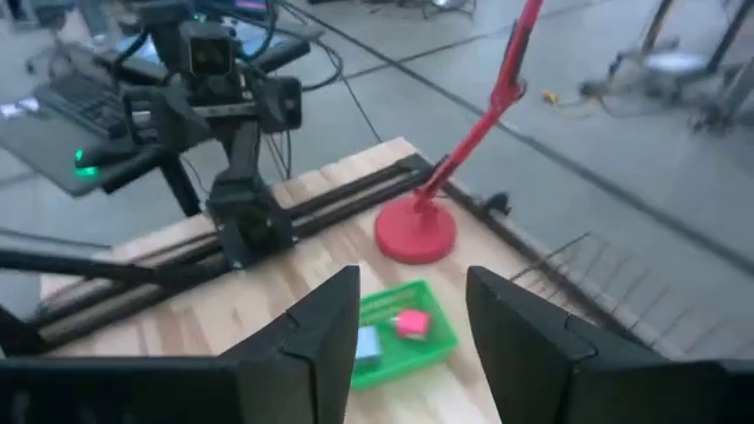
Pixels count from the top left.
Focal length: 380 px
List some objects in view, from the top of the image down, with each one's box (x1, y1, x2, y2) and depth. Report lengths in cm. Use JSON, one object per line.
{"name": "red desk lamp", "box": [375, 0, 543, 264], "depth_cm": 67.6}
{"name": "black keyboard", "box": [34, 73, 124, 138], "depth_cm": 98.6}
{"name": "green plastic tray", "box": [351, 280, 458, 390], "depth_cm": 53.3}
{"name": "pink block", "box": [395, 310, 430, 339], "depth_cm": 53.2}

